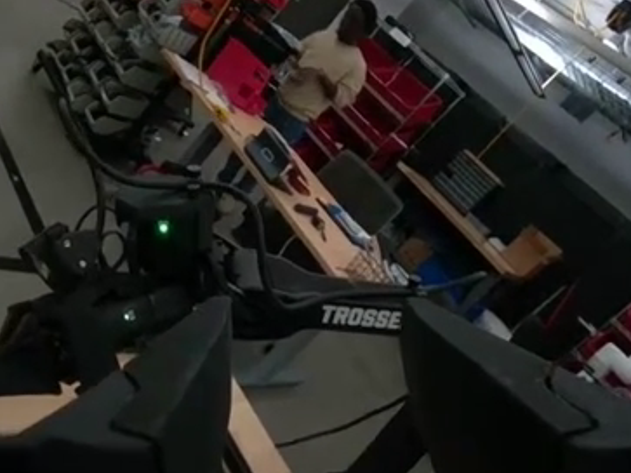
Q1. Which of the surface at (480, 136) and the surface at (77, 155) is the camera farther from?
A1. The surface at (480, 136).

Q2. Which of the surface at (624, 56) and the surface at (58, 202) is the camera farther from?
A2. The surface at (624, 56).

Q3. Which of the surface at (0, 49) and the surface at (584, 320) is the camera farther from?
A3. The surface at (584, 320).

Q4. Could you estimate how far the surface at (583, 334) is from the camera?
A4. 4.22 metres.

